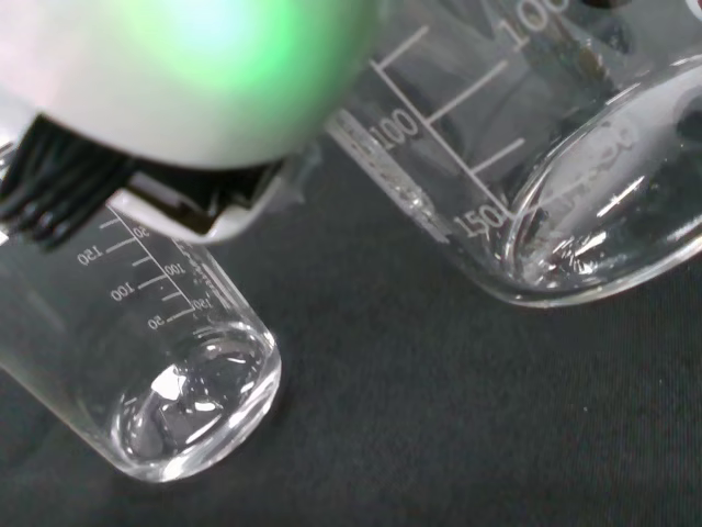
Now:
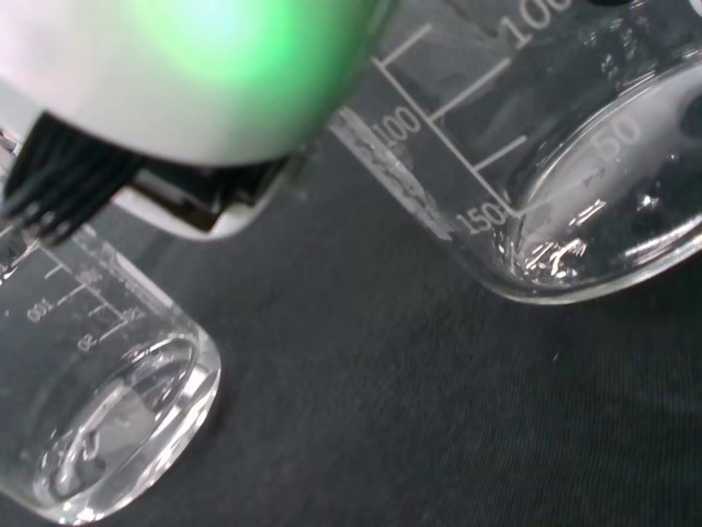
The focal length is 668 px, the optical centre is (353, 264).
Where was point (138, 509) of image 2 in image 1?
[217, 476]
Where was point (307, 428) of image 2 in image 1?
[371, 429]
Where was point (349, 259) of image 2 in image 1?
[396, 284]
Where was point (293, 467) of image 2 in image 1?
[362, 459]
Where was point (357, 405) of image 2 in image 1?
[416, 417]
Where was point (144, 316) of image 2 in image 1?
[211, 307]
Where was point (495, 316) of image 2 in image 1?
[535, 363]
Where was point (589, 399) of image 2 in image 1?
[613, 443]
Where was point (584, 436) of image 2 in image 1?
[609, 470]
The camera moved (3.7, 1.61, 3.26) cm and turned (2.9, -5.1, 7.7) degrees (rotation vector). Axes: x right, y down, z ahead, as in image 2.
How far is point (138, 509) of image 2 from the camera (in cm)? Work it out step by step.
Same point in image 1: (217, 476)
Lens distortion: small
Without the rotation = (217, 476) rotated by (-2.9, 5.1, -7.7) degrees = (308, 523)
Shift in x = 308 − 138 = 170 px
Pixels from centre = 308 − 353 = -45 px
Depth = (focal length × move right − pixels from centre × move ahead) ÷ shift = (668 × 3.7 − (-45) × 3.26) ÷ 170 = (2471.6 − (-146.7)) ÷ 170 = 2618.3 ÷ 170 = 15.4 cm
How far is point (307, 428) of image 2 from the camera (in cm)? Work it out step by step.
Same point in image 1: (371, 429)
Lens distortion: small
Without the rotation = (371, 429) rotated by (-2.9, 5.1, -7.7) degrees = (456, 459)
Shift in x = 456 − 307 = 149 px
Pixels from centre = 456 − 353 = 103 px
Depth = (focal length × move right − pixels from centre × move ahead) ÷ shift = (668 × 3.7 − 103 × 3.26) ÷ 149 = (2471.6 − 335.78) ÷ 149 = 2135.82 ÷ 149 = 14.3 cm
